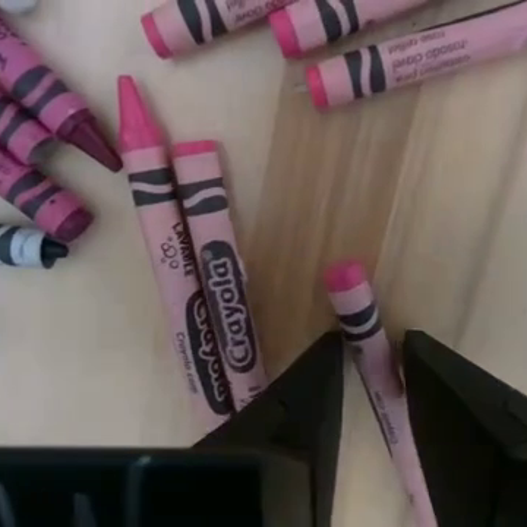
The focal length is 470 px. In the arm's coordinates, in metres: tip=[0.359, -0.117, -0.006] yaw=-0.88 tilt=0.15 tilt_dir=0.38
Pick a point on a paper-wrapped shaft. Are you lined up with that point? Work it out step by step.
Paper-wrapped shaft: pixel (371, 365)
Spot straight below the gripper: (380, 347)
Gap right in the image ~ -0.003 m
Gap up in the image ~ -0.002 m
Image right, in the arm's axes = (cos(yaw), sin(yaw)) = (cos(-0.88), sin(-0.88)) = (0.637, -0.771)
Image up, in the arm's axes = (-sin(yaw), cos(yaw)) = (0.771, 0.637)
Move = gap right * image right + gap up * image up = -0.003 * (0.637, -0.771) + (-0.002) * (0.771, 0.637) = (-0.003, 0.001) m
New position = tip + move = (0.359, -0.117) + (-0.003, 0.001) = (0.356, -0.116) m
Distance to move = sqrt((-0.003)**2 + 0.001**2) = 0.003 m
Lined up (within 0.02 m)? 0.003 < 0.02, so yes
